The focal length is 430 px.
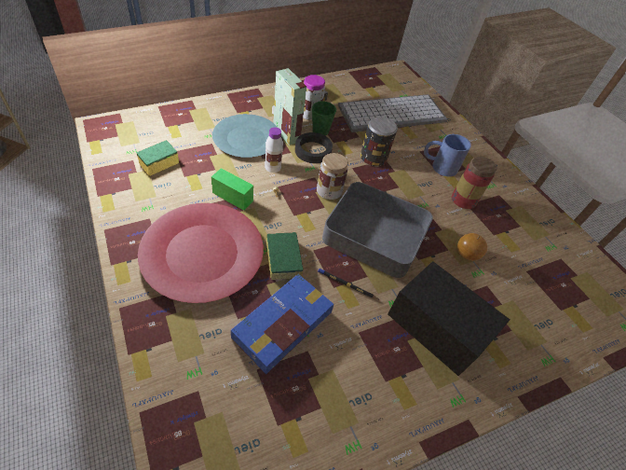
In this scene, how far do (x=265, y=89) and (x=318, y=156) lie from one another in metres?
0.36

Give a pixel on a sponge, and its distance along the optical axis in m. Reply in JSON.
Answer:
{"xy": [157, 158], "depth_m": 1.039}

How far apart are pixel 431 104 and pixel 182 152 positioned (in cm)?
76.7

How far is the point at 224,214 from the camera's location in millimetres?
986

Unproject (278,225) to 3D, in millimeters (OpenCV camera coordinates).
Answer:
(-80, -23, 1002)

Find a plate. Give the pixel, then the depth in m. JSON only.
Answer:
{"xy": [242, 134], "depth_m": 1.187}

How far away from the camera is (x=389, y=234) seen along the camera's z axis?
1.02 metres

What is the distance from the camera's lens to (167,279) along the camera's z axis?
2.829 ft

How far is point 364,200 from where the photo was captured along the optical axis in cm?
107.8

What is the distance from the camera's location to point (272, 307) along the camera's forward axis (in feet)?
2.71

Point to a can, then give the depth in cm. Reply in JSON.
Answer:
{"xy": [378, 141], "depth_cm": 110.0}

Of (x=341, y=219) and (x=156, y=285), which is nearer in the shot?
(x=156, y=285)

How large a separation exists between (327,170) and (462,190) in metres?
0.33

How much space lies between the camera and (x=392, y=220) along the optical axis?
1.05m

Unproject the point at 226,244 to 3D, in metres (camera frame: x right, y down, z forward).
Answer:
(-0.192, 0.022, 0.943)

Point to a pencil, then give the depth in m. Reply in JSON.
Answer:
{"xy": [347, 283], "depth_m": 0.912}

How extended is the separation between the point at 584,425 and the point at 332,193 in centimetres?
116.2

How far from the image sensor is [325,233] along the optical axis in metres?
0.96

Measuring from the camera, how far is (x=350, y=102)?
52.01 inches

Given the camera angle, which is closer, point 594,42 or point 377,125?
point 377,125

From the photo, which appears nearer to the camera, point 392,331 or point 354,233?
point 392,331
